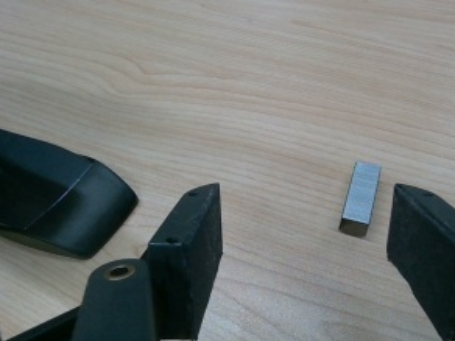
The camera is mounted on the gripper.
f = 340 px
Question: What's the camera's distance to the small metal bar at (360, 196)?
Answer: About 16 cm.

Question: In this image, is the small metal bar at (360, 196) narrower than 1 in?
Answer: Yes.

